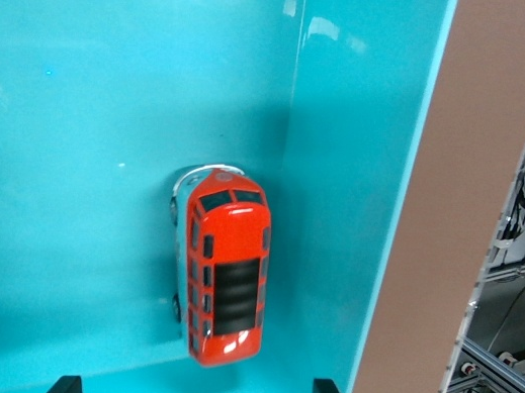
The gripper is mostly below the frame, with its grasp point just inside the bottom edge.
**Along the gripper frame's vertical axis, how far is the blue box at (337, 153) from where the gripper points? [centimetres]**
10.4 centimetres up

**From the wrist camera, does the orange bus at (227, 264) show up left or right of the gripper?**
right

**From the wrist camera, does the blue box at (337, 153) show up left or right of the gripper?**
right

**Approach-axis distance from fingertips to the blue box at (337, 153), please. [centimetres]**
6.6 centimetres

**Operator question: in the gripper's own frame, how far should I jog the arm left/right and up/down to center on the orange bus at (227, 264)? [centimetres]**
1.1 centimetres right and 4.2 centimetres up

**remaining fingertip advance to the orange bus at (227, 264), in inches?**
2.4 inches

